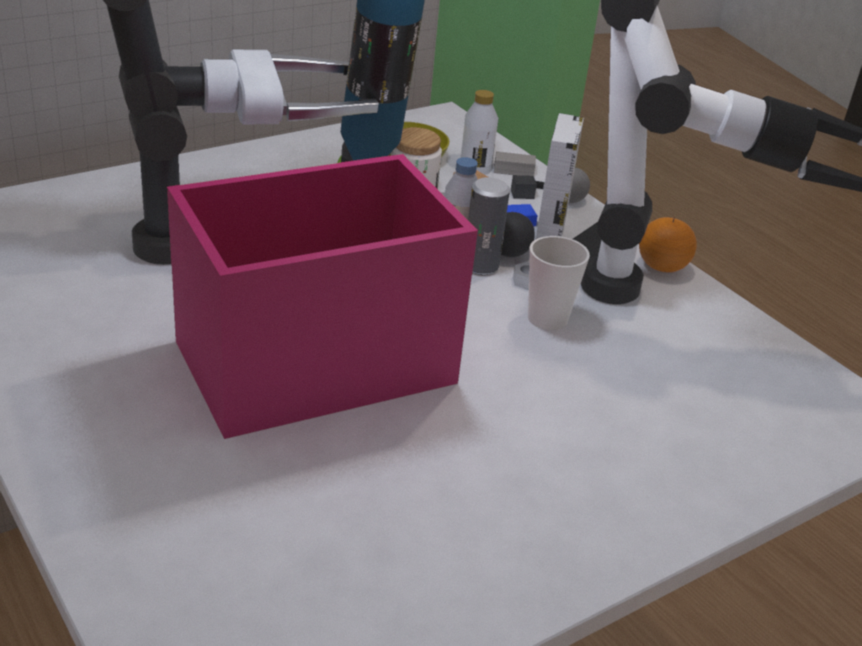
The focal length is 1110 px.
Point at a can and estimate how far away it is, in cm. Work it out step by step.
Position in the image: (488, 222)
Edges: (480, 274), (492, 178)
Size in pixels = sqrt((492 - 480)**2 + (274 - 178)**2) = 97 px
True size ~ 14.0 cm
Depth = focal length * true size / size in pixels = 1110 * 14.0 / 97 = 160.2 cm
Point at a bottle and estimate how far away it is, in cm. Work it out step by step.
Position in the image: (380, 74)
Edges: (347, 74), (410, 83)
Size in pixels = sqrt((410 - 347)**2 + (83 - 74)**2) = 64 px
True size ~ 8.5 cm
Depth = focal length * true size / size in pixels = 1110 * 8.5 / 64 = 147.4 cm
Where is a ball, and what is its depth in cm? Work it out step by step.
Position in the image: (517, 235)
Edges: (516, 256), (522, 213)
Size in pixels = sqrt((522 - 516)**2 + (256 - 213)**2) = 43 px
True size ~ 6.2 cm
Depth = focal length * true size / size in pixels = 1110 * 6.2 / 43 = 160.0 cm
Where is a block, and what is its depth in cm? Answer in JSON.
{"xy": [524, 187], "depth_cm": 178.3}
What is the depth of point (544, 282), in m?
1.446
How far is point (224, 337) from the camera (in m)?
1.178
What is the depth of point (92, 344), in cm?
138.0
